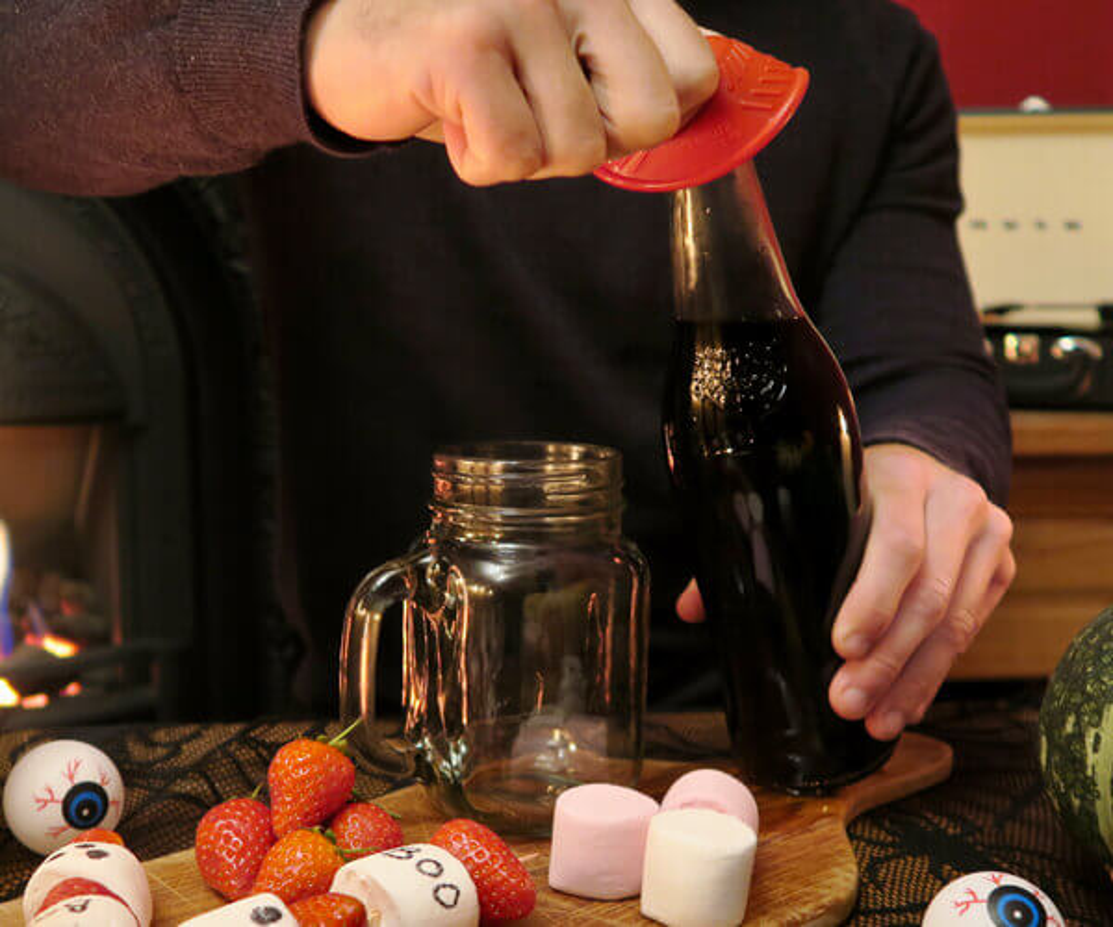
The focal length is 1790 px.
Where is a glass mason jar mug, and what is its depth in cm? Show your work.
Pixel: (511, 634)
Endpoints: (488, 824), (537, 445)
Size in pixels = √((537 − 488)² + (824 − 445)²) = 382 px
True size ≈ 13.1 cm
Depth = focal length × true size ÷ size in pixels = 1790 × 13.1 ÷ 382 = 61.4 cm
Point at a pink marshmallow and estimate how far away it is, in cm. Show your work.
Pixel: (600, 840)
Endpoints: (583, 896), (616, 787)
Size in pixels = √((616 − 583)² + (896 − 787)²) = 114 px
True size ≈ 3.6 cm
Depth = focal length × true size ÷ size in pixels = 1790 × 3.6 ÷ 114 = 56.5 cm
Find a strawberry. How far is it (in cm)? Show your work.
Pixel: (308, 783)
Endpoints: (275, 835), (357, 722)
Size in pixels = √((357 − 275)² + (835 − 722)²) = 140 px
True size ≈ 4.5 cm
Depth = focal length × true size ÷ size in pixels = 1790 × 4.5 ÷ 140 = 57.5 cm
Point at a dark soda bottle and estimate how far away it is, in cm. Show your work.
Pixel: (765, 486)
Endpoints: (720, 180), (809, 792)
Size in pixels = √((809 − 720)² + (792 − 180)²) = 618 px
True size ≈ 21.2 cm
Depth = focal length × true size ÷ size in pixels = 1790 × 21.2 ÷ 618 = 61.4 cm
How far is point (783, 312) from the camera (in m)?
0.613
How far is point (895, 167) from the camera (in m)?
0.875
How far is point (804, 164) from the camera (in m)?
0.860
